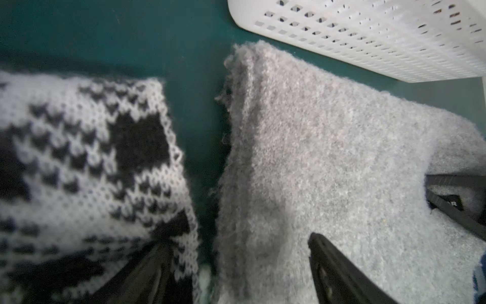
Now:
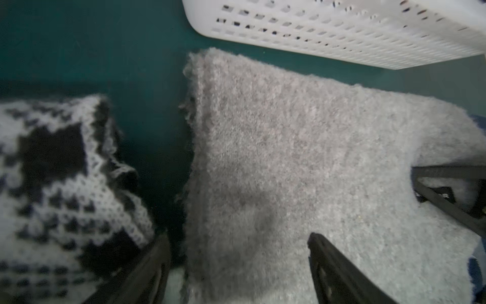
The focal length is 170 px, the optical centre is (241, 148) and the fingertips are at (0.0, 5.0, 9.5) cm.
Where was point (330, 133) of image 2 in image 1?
[364, 136]
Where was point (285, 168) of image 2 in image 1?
[321, 168]
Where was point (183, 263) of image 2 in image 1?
[214, 259]
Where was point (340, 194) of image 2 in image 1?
[368, 197]
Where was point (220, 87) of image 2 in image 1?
[272, 80]
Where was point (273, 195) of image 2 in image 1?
[309, 194]
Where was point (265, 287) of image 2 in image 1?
[300, 286]
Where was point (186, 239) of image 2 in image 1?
[218, 234]
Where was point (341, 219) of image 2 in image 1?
[367, 222]
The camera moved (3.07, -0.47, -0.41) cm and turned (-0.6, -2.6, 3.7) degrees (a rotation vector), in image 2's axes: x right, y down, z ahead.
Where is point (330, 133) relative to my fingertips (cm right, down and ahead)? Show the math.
Match in image 1: (364, 136)
Lens distortion: small
With the camera's turn undone = (364, 136) rotated by (0.6, 2.6, -3.7) degrees = (375, 125)
Shift in x = 375 - 330 = 45 px
Pixels from centre = 375 - 241 = 134 px
Depth = (focal length × move right - pixels from centre × move ahead) / shift = (170 × 3.07 - 134 × (-0.41)) / 45 = (521.9 - (-54.94)) / 45 = 576.84 / 45 = 12.8 cm
Right of the camera = (x - centre x) × depth / focal length = (330 - 241) × 12.8 / 170 = 6.7 cm
Down from the camera = (y - centre y) × depth / focal length = (133 - 148) × 12.8 / 170 = -1.1 cm
Offset = (right, down, depth) - fingertips = (6.7, -1.1, 12.8) - (0.0, 5.0, 9.5) = (6.7, -6.1, 3.3) cm
Between the fingers? no
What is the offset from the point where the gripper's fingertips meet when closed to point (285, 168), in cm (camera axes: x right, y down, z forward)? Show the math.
Match in image 1: (321, 168)
Lens distortion: small
With the camera's turn undone = (321, 168) rotated by (0.6, 2.6, -3.7) degrees = (332, 161)
Shift in x = 332 - 285 = 47 px
Pixels from centre = 332 - 241 = 91 px
Depth = (focal length × move right - pixels from centre × move ahead) / shift = (170 × 3.07 - 91 × (-0.41)) / 47 = (521.9 - (-37.31)) / 47 = 559.21 / 47 = 11.9 cm
Right of the camera = (x - centre x) × depth / focal length = (285 - 241) × 11.9 / 170 = 3.1 cm
Down from the camera = (y - centre y) × depth / focal length = (168 - 148) × 11.9 / 170 = 1.4 cm
Offset = (right, down, depth) - fingertips = (3.1, 1.4, 11.9) - (0.0, 5.0, 9.5) = (3.1, -3.6, 2.4) cm
Between the fingers? no
